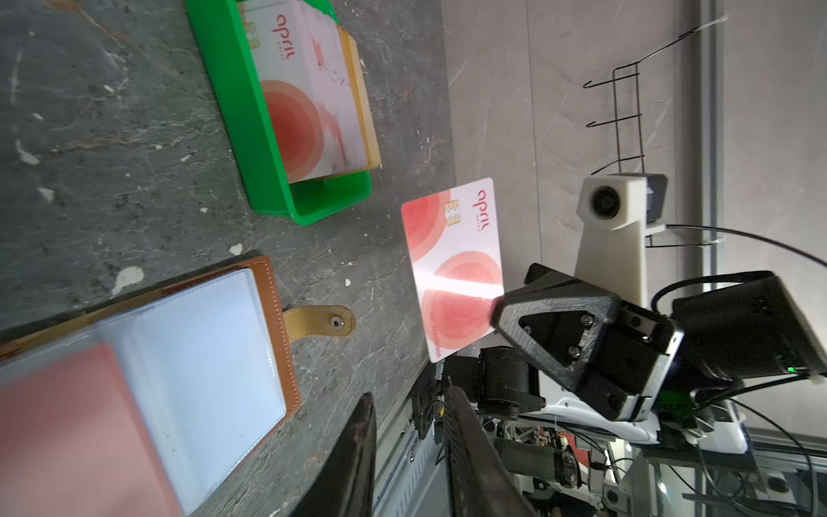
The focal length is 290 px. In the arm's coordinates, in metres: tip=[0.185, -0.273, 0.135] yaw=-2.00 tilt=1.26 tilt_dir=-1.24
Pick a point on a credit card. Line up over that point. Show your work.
Credit card: at (449, 221)
Spot straight below the gripper: (189, 385)
Error right in the picture ≈ 0.041 m
Error up in the picture ≈ 0.072 m
Picture right, in the arm's axes = (cos(yaw), sin(yaw)) = (cos(-2.00), sin(-2.00)) = (-0.416, -0.909)
Picture up, in the arm's axes = (-sin(yaw), cos(yaw)) = (0.909, -0.416)
Move = error right * picture right + error up * picture up = 0.041 * (-0.416, -0.909) + 0.072 * (0.909, -0.416) = (0.048, -0.067) m
New position = tip + move = (0.185, -0.273) + (0.048, -0.067) = (0.233, -0.340) m
Distance to move = sqrt(0.048^2 + (-0.067)^2) = 0.082 m
Lined up to begin with (within 0.02 m)? 0.082 >= 0.02, so no
